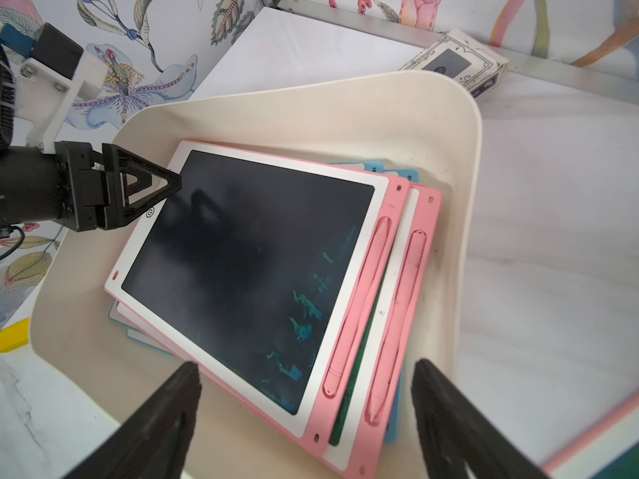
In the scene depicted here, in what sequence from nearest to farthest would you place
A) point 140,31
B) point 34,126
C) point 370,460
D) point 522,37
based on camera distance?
point 370,460
point 34,126
point 522,37
point 140,31

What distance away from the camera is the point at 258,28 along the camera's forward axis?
40.3cm

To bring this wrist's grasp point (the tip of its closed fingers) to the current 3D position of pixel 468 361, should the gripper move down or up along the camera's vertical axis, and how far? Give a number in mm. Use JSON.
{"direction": "down", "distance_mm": 28}

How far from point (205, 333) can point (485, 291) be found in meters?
0.22

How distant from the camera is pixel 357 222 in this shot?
0.21 m

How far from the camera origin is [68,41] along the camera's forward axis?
190mm

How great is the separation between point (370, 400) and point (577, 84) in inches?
10.96

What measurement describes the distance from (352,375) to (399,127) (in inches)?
6.99

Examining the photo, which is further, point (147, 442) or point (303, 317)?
point (303, 317)

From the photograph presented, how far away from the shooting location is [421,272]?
18.8 centimetres

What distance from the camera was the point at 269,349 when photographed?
206 mm

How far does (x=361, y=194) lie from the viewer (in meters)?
0.22

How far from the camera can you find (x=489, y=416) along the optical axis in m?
0.17

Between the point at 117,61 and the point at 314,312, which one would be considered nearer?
the point at 314,312

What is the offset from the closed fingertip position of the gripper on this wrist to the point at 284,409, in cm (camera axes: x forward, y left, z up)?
(9.2, 1.9, -6.3)

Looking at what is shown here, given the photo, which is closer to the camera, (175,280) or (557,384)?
(557,384)

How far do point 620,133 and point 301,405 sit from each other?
284 millimetres

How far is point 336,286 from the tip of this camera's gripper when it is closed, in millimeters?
108

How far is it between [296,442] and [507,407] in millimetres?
133

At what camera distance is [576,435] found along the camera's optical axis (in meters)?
0.16

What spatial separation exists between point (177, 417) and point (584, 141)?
29.0 cm

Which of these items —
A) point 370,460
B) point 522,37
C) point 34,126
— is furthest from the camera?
point 522,37

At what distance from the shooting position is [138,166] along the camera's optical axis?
224 millimetres

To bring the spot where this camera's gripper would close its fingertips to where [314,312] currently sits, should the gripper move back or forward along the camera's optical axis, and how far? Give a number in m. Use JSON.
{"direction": "forward", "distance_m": 0.106}

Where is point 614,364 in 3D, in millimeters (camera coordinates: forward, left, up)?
(164, -166, -66)

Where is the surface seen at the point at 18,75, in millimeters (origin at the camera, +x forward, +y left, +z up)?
(177, 220, 111)

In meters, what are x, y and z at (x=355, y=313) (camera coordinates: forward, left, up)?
(0.192, -0.024, -0.048)
